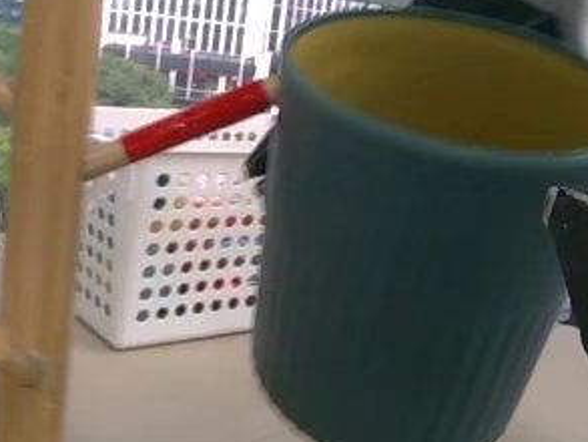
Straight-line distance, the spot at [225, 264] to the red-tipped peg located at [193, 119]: 33.7 centimetres.
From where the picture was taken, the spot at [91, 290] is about 53.3 centimetres away.
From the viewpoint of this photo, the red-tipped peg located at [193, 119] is 21.6 centimetres away.
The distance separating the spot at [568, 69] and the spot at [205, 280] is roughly 36.5 centimetres.
